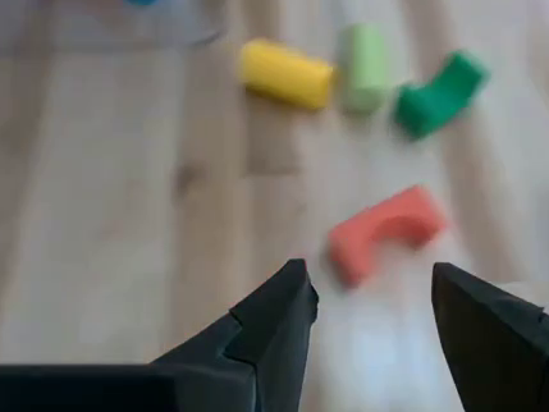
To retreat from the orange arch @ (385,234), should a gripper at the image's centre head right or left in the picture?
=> Left
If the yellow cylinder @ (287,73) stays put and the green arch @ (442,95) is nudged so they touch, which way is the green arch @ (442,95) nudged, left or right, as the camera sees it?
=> Left
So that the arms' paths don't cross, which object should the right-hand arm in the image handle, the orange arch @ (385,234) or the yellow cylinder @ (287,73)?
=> The orange arch
